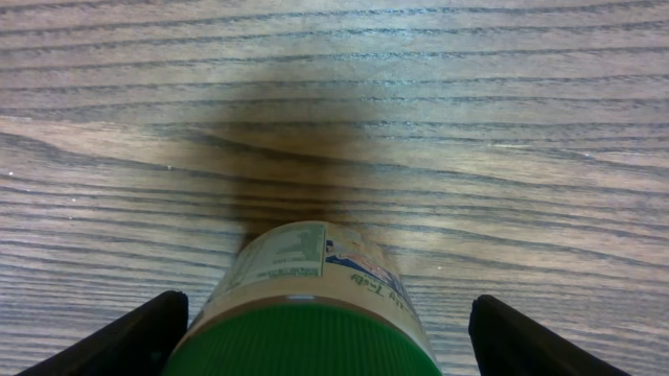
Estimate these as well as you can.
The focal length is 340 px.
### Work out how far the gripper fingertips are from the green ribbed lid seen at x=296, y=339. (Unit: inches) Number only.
1.3

